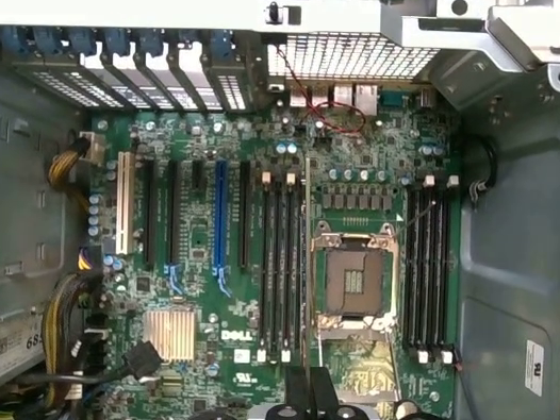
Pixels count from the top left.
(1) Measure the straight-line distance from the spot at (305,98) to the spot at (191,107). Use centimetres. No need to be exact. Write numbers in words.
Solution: Ten centimetres
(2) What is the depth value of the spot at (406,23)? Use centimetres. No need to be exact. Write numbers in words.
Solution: Twenty-three centimetres
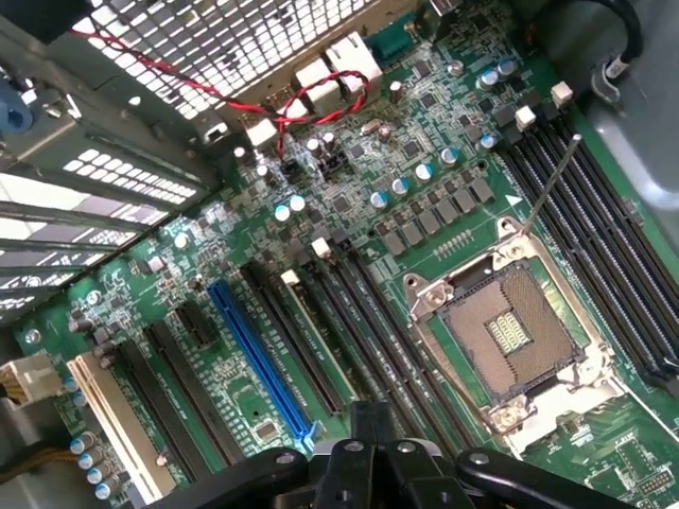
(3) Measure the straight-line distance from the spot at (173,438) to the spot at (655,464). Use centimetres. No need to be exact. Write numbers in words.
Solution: Twenty-four centimetres
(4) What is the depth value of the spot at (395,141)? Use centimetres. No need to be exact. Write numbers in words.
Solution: Twenty-two centimetres
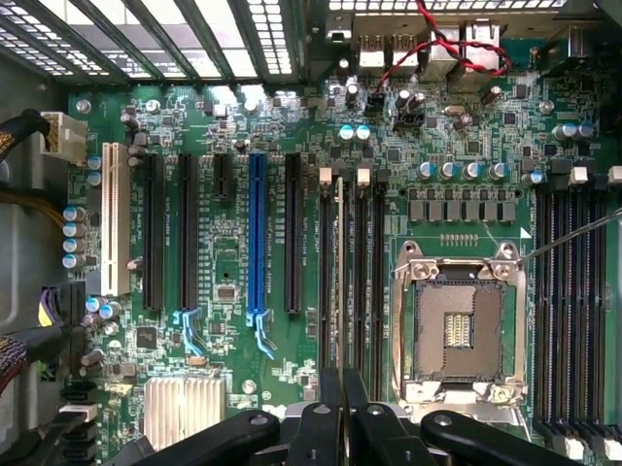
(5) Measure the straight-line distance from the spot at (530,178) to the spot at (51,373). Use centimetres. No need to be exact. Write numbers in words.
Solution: Twenty-eight centimetres
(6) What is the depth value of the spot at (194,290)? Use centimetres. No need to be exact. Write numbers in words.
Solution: Twenty-two centimetres
